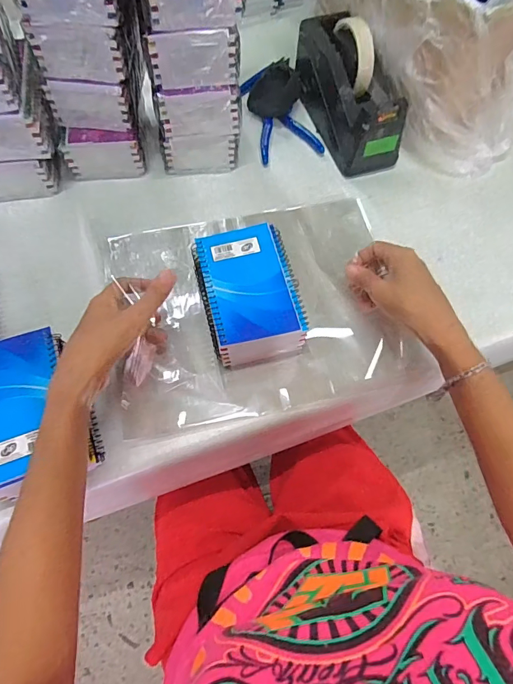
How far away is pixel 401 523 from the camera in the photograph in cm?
52.7

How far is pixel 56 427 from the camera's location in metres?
0.300

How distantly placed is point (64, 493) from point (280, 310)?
0.242 m

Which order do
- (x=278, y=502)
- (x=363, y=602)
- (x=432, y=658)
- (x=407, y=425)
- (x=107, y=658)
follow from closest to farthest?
1. (x=432, y=658)
2. (x=363, y=602)
3. (x=278, y=502)
4. (x=107, y=658)
5. (x=407, y=425)

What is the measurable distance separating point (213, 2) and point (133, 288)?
0.913 ft

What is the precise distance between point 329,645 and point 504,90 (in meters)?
0.606

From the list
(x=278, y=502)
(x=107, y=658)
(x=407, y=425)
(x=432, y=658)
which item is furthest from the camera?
(x=407, y=425)

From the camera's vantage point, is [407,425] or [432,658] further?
[407,425]

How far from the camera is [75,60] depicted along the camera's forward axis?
0.423m

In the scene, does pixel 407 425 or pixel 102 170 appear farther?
pixel 407 425

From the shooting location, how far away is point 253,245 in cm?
43.5

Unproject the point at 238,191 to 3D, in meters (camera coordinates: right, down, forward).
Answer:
(-0.023, -0.197, 0.538)

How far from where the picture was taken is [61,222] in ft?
1.645

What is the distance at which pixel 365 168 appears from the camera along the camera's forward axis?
1.753 ft

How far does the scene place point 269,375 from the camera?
1.465 feet

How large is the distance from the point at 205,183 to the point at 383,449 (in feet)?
3.119

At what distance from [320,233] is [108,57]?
0.294 metres

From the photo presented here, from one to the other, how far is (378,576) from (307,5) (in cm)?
76.3

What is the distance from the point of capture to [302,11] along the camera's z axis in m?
0.638

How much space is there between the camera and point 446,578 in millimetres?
267

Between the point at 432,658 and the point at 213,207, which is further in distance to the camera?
the point at 213,207

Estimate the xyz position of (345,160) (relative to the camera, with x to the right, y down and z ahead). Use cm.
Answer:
(11.5, -23.4, 53.1)

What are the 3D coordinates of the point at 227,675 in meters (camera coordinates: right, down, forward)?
(-0.017, 0.188, 0.232)
